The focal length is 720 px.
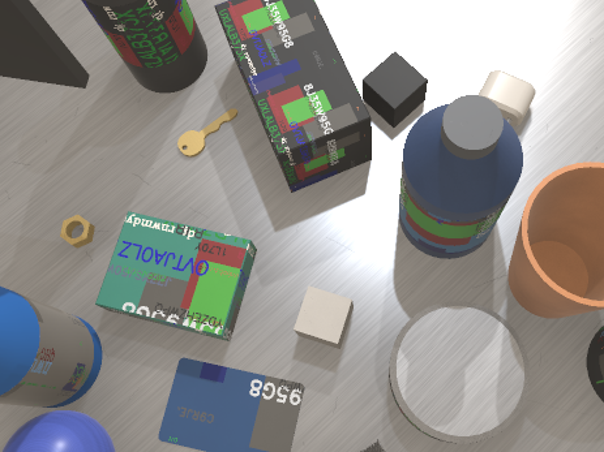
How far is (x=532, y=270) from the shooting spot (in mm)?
374

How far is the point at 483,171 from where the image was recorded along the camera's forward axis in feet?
1.218

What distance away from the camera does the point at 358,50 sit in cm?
54.1

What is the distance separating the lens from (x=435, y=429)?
1.401ft

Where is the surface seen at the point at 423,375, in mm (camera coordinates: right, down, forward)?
(73, 90, 436)

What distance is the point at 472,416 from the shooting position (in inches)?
16.80

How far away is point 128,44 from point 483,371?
30.9 centimetres

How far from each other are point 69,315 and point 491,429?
0.272 metres

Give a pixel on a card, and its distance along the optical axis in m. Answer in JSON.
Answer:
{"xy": [232, 413], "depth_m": 0.476}

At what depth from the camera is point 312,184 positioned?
0.514 meters

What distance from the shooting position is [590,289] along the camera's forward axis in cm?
46.3

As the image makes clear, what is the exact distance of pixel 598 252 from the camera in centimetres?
45.2

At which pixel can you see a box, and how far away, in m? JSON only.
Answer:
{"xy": [298, 81], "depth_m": 0.458}

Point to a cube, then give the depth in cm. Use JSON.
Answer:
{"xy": [324, 317], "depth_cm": 45.8}

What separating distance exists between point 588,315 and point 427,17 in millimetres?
249

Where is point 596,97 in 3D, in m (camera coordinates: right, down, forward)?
(0.214, -0.094, 0.511)
